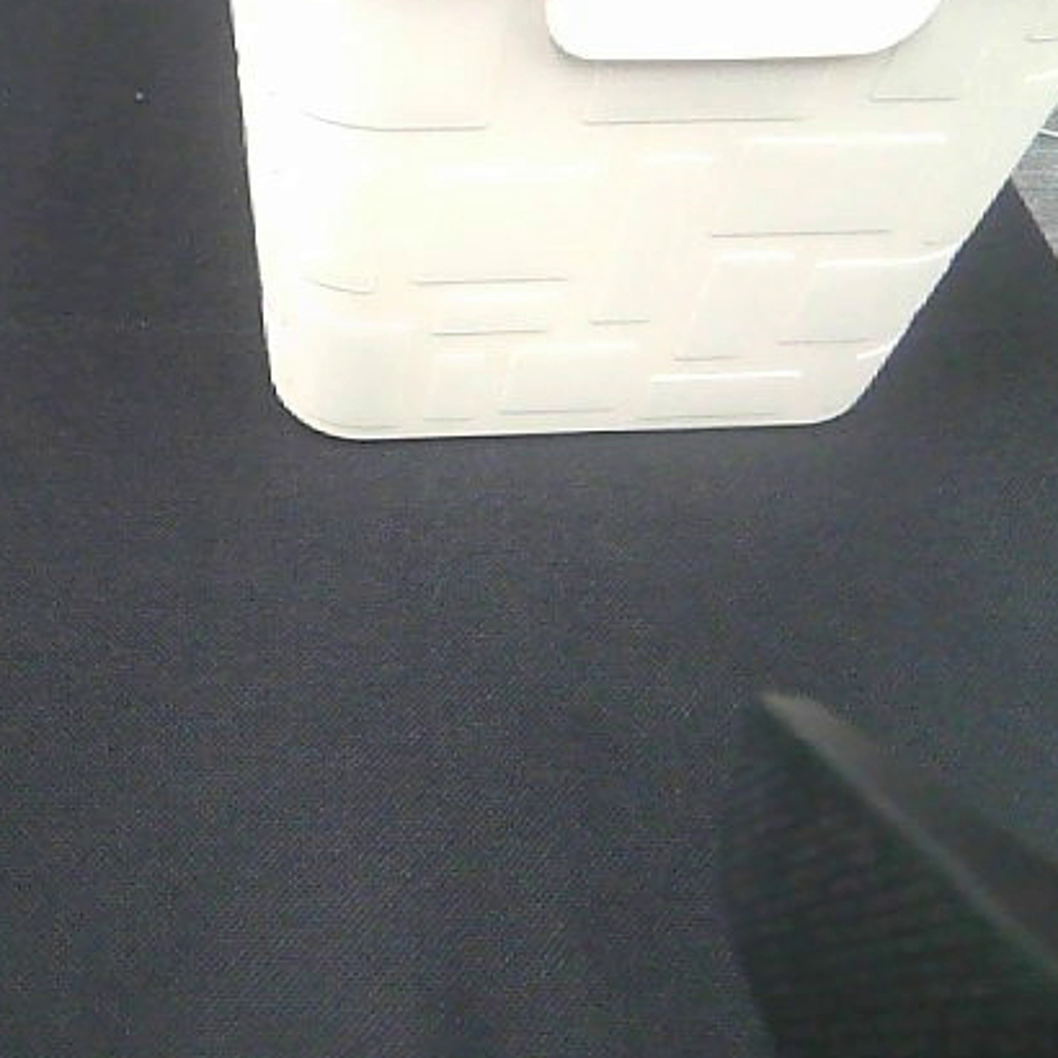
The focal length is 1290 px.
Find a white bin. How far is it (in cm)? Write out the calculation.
Position in the image: (599, 267)
Opposite edges: (249, 159), (1020, 159)
Apparent size = 1020 - 249 = 771 px
Actual size: about 19.5 cm
Distance = focal length * actual size / apparent size = 1290 * 19.5 / 771 = 32.6 cm
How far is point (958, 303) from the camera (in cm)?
46.6
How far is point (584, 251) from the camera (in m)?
0.343
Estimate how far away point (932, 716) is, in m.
0.363
